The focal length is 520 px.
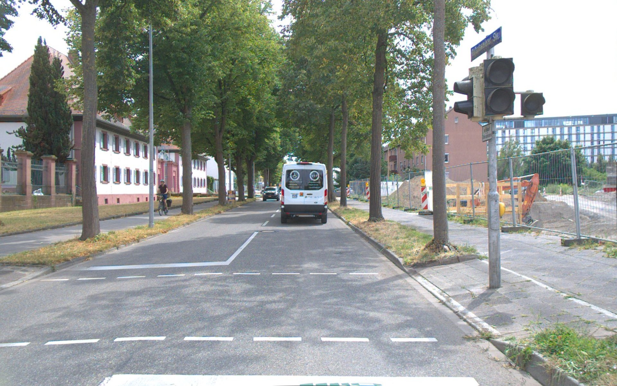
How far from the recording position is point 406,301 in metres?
7.14

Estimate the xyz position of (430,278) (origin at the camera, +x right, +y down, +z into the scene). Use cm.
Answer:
(197, 141, 871)

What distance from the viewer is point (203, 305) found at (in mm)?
6843

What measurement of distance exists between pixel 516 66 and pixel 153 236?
1389 cm

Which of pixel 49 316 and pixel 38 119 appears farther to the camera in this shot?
pixel 38 119

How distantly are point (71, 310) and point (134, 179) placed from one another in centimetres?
5238

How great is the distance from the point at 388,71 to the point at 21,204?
85.5ft

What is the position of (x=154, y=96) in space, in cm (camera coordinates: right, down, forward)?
(-837, -470, 2730)

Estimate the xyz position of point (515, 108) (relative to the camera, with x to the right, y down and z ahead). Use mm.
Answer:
(2744, -1048, 7049)

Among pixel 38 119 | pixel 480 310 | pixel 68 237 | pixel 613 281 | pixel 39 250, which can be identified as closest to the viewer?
pixel 480 310

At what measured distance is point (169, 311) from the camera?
6582mm

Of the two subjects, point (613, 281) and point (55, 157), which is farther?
point (55, 157)

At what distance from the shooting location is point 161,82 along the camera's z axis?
24.5 meters

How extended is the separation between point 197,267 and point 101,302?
10.1ft

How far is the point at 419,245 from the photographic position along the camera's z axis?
11.2 metres

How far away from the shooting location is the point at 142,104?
2650 centimetres

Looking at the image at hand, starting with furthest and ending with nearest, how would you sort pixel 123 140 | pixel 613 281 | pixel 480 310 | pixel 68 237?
pixel 123 140 → pixel 68 237 → pixel 613 281 → pixel 480 310

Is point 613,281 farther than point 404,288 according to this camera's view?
No

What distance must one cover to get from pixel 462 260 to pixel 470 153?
7271cm

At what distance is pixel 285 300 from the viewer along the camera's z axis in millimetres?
7168

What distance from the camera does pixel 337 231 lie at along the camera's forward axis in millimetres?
18190

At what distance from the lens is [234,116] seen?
41.0 m

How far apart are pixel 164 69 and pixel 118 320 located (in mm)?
21253
